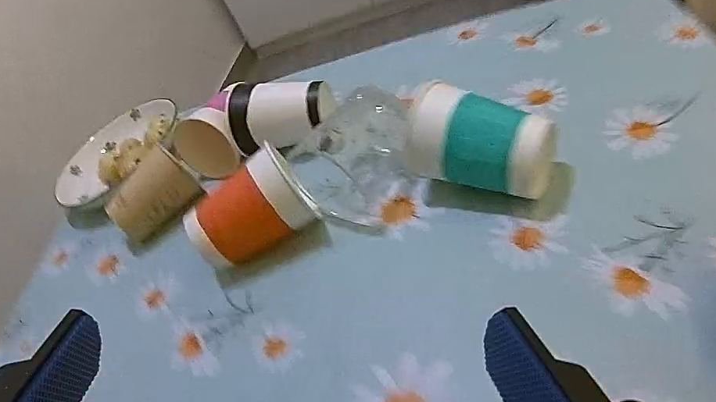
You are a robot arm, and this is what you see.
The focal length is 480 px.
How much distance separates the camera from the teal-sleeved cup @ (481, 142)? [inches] The teal-sleeved cup @ (481, 142) sits about 11.3 inches away.
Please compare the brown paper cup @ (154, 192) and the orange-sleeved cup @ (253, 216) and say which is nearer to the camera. Looks like the orange-sleeved cup.
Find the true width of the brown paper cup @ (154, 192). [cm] 6.2 centimetres
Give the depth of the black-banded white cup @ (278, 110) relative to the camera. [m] I'd say 0.441 metres.
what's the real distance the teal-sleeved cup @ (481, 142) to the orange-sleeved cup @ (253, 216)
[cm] Looks like 17.0 centimetres.
